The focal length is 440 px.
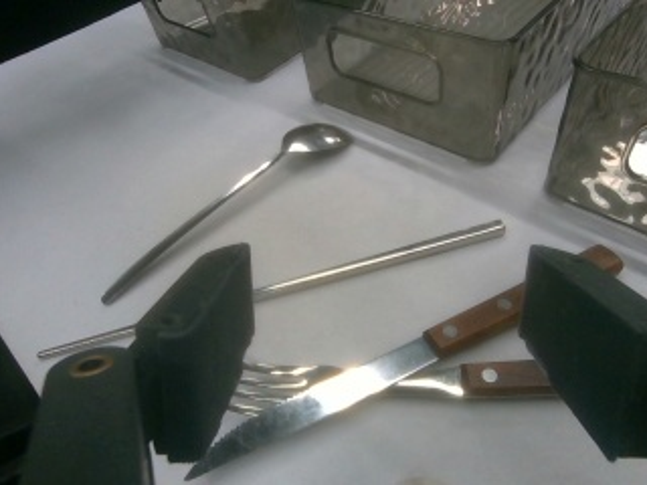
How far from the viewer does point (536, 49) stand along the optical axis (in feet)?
0.745

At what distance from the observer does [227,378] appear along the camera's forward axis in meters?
0.084

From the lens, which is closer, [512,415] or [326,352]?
[512,415]

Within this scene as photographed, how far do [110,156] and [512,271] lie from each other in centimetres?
28.5

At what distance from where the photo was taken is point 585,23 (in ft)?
0.884

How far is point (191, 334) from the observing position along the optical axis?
6.8cm

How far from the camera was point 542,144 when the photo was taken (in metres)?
0.263

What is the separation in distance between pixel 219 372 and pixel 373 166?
214mm

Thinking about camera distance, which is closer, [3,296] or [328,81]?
[3,296]

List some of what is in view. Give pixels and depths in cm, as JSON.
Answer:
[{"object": "knife", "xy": [364, 380], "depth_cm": 17.9}]

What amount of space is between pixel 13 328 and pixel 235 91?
0.227 m

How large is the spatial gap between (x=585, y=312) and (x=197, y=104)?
0.340m

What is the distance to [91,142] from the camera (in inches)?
13.51

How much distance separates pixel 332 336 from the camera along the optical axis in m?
0.203

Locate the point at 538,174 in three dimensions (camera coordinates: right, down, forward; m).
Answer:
(0.125, -0.039, 0.247)

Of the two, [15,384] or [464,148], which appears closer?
[464,148]

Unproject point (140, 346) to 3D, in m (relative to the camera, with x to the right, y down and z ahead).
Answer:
(-0.028, 0.016, 0.070)

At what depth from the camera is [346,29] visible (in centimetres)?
25.8
